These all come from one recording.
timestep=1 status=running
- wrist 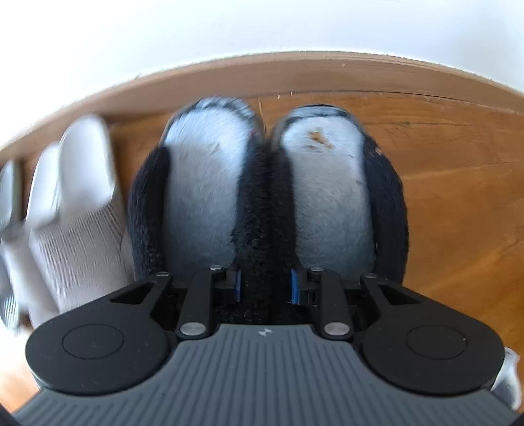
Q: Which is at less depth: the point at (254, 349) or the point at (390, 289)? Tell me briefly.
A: The point at (254, 349).
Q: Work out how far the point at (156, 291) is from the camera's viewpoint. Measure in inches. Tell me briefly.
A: Its depth is about 3.1 inches.
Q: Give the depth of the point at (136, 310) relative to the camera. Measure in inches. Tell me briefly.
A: Roughly 2.6 inches from the viewpoint.
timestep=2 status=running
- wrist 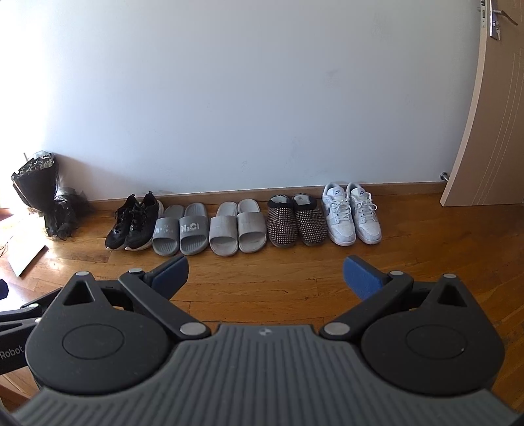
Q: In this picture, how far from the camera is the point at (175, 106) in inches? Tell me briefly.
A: It's roughly 25.5 inches from the lens.
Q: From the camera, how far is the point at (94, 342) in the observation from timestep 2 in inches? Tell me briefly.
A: 1.8 inches or so.
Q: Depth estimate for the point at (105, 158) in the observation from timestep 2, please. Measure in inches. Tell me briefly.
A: 29.4 inches, roughly.
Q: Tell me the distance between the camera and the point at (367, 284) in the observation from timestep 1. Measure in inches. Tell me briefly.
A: Somewhere near 3.4 inches.
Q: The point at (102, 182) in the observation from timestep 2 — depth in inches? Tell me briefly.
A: I'd say 32.1 inches.
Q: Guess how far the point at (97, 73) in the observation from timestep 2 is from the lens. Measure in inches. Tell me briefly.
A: Around 21.6 inches.
